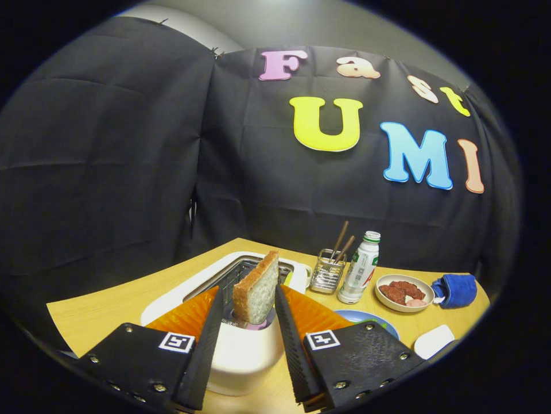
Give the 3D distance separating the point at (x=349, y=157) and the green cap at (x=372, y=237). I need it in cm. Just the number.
45.3
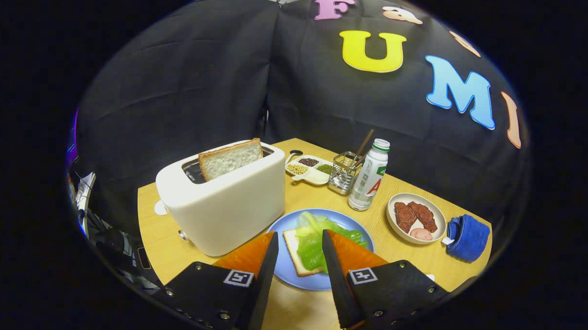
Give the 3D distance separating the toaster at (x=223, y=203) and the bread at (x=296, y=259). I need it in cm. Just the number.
15.6
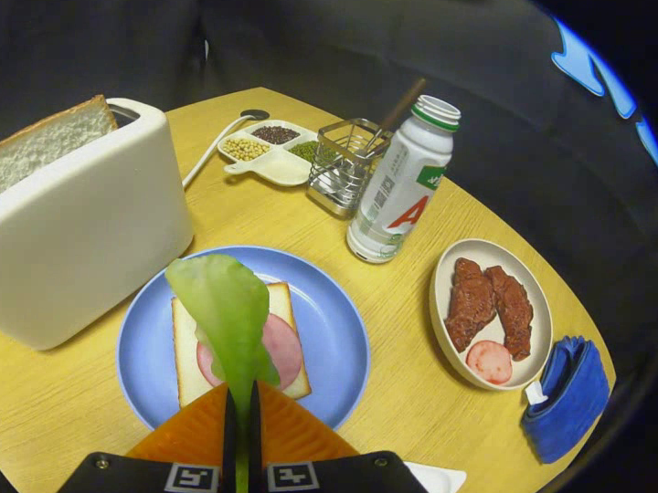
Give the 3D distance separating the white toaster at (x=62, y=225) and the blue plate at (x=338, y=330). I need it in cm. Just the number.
23.2
